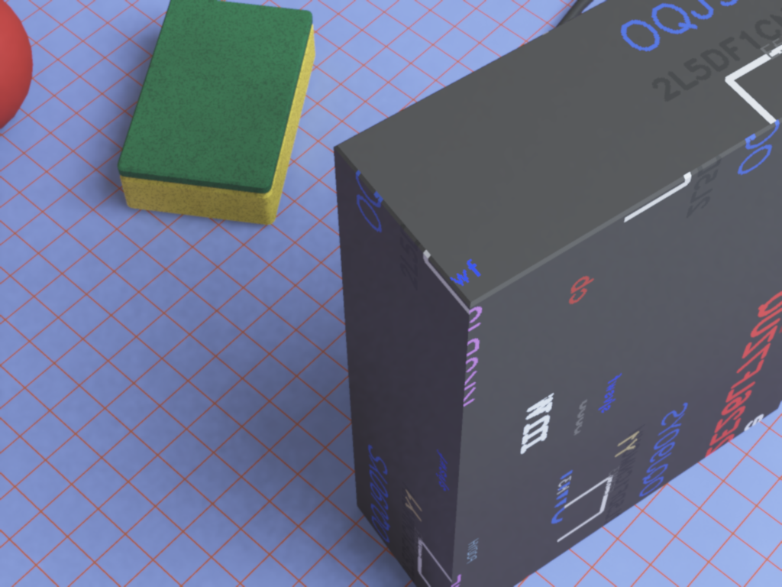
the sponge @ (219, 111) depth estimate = 62.8 centimetres
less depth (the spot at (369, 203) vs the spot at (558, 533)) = the spot at (369, 203)
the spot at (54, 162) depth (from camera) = 65.0 centimetres
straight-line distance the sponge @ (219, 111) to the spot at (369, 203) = 26.4 centimetres
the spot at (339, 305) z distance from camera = 60.9 centimetres
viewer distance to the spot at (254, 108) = 62.8 centimetres
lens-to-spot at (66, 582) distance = 54.5 centimetres
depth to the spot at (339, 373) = 59.2 centimetres
